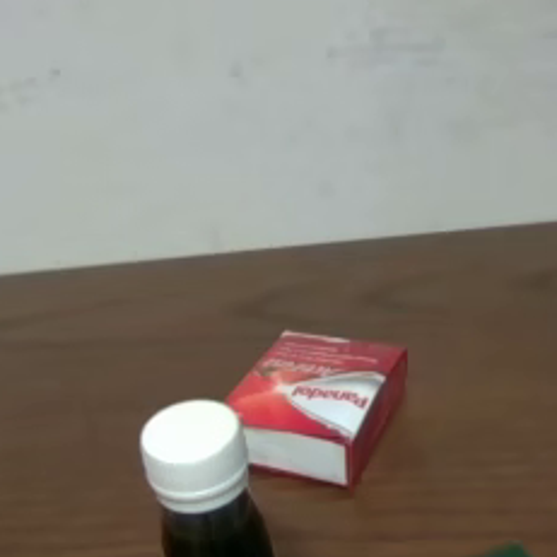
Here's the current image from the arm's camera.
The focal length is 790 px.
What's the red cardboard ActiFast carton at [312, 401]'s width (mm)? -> 74 mm
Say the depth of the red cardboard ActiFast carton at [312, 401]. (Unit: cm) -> 37.2 cm
